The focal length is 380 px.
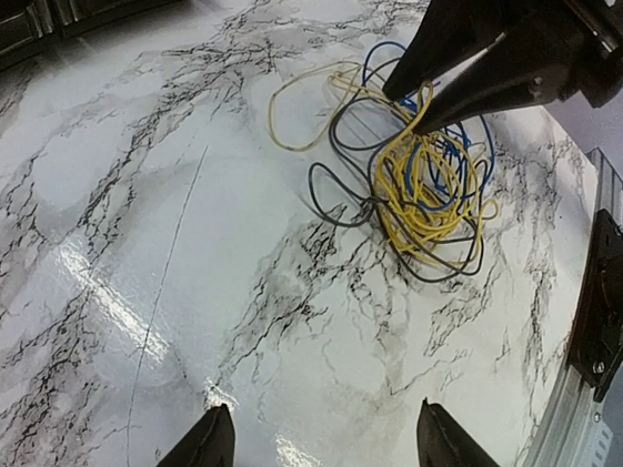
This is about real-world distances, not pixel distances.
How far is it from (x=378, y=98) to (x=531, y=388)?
0.241 m

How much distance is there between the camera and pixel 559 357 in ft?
0.787

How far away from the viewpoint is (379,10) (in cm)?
31.0

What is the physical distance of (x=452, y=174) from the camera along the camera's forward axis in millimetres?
241

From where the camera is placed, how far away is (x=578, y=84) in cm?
13.3

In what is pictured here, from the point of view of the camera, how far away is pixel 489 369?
21.4cm

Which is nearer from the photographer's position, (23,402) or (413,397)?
(23,402)

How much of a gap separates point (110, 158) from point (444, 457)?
0.657 ft

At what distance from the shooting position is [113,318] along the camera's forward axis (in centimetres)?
15.7

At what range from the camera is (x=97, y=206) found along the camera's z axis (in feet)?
0.562

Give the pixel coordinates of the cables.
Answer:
[432, 190]

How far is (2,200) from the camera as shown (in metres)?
0.153

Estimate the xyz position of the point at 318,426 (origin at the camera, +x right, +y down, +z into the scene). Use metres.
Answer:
(0.003, 0.096, 0.171)

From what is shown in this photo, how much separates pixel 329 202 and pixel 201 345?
0.350 feet

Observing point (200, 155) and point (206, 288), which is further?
point (200, 155)

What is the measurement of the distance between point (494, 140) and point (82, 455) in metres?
0.363

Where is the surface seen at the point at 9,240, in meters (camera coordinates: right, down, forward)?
(-0.154, 0.004, 0.149)

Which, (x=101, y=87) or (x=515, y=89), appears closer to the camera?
(x=515, y=89)
